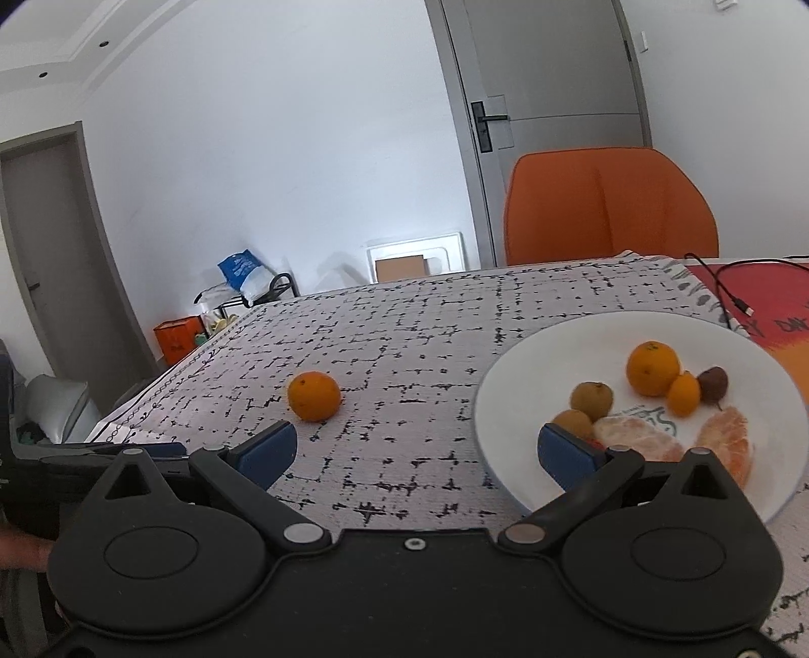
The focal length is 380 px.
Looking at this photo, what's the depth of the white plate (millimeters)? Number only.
236

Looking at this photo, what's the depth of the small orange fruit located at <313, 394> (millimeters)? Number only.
277

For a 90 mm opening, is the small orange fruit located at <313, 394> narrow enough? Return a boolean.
true

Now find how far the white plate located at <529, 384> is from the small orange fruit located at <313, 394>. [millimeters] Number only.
157

